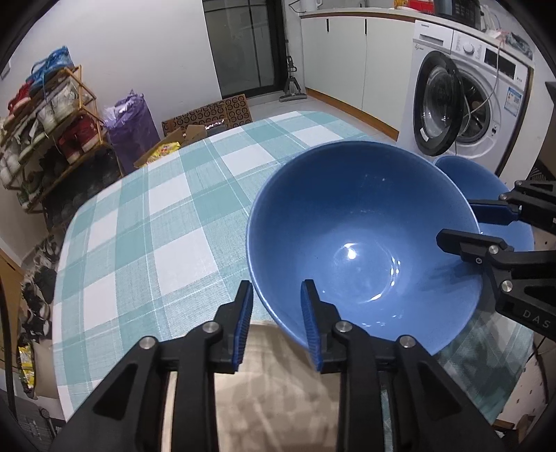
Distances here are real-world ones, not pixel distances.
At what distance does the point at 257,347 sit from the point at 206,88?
121.6 cm

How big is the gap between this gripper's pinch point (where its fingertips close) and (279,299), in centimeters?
0.9

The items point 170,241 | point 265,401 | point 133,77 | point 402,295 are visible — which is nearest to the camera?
point 265,401

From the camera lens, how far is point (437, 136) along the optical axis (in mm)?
596

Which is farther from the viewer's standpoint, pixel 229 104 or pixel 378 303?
pixel 229 104

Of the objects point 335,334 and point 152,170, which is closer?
point 335,334

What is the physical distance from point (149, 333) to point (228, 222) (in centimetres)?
16.9

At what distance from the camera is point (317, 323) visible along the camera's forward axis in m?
0.082

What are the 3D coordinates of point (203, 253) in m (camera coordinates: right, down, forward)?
(-0.088, 0.027, 0.244)

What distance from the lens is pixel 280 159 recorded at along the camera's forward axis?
1.144 ft

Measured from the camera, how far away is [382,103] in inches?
42.75

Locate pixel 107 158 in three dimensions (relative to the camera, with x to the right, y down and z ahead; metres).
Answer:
(-0.866, -0.371, 0.794)

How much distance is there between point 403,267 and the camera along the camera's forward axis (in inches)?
6.76

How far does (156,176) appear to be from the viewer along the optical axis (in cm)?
36.5

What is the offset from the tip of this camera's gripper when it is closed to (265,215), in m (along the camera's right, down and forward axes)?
(-0.008, -0.045, 0.016)

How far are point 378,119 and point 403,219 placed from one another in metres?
1.401

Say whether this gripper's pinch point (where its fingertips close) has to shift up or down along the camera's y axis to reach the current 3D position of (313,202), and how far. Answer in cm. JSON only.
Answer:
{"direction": "up", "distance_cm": 6.0}

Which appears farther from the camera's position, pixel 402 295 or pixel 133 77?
pixel 133 77

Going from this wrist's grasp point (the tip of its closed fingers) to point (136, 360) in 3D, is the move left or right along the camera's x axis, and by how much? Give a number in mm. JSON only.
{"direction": "left", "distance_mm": 49}

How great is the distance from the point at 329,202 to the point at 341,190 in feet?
0.052

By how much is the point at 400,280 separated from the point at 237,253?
0.573 feet

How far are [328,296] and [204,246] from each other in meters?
0.157

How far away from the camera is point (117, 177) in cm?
79.5

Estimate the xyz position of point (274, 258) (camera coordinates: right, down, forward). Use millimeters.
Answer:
(-2, 19, 147)

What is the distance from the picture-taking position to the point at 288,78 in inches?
62.18

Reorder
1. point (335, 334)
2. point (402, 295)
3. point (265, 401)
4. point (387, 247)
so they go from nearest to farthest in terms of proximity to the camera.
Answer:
point (335, 334), point (265, 401), point (402, 295), point (387, 247)

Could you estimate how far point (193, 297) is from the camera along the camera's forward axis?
0.210 metres
